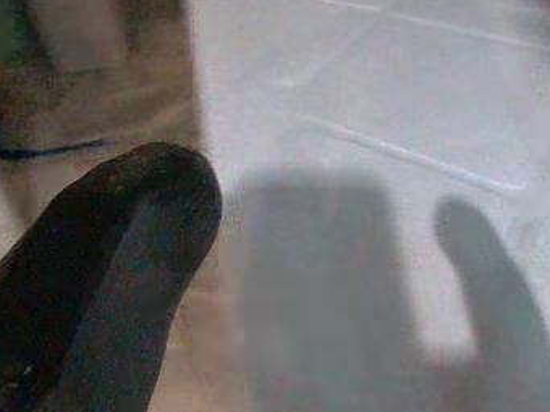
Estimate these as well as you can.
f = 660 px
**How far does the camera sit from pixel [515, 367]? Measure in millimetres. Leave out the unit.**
151

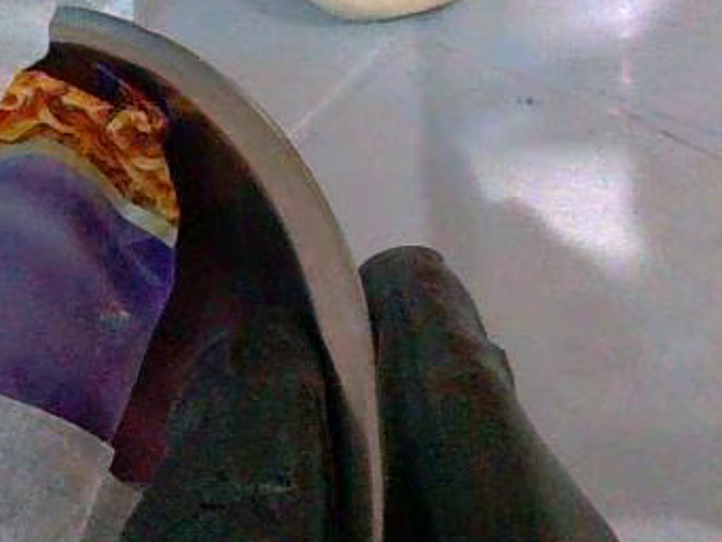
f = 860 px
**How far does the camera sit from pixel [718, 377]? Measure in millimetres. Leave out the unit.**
128

